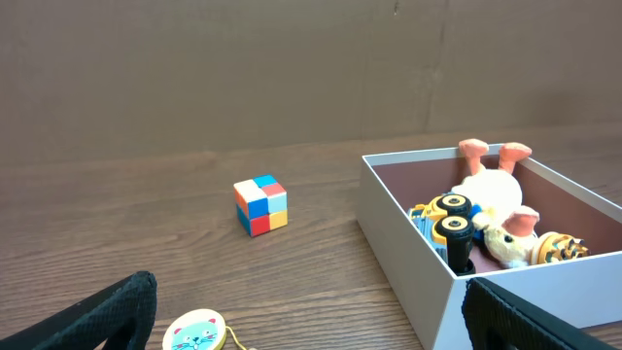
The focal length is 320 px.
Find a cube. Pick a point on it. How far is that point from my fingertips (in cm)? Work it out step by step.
Where the fingertips would meet: at (308, 287), depth: about 9.5 cm
Cube: at (259, 192), depth: about 37.2 cm
Forward = object depth - fingertip depth = 37.2 - 9.5 = 27.7 cm
Right of the fingertips: about -6.0 cm
Down from the fingertips: about -1.4 cm
Distance = sqrt(forward^2 + right^2 + down^2) = sqrt(27.7^2 + (-6.0)^2 + (-1.4)^2) = 28.4 cm
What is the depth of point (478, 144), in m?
0.36
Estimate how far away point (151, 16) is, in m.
0.48
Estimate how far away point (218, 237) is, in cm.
37.9
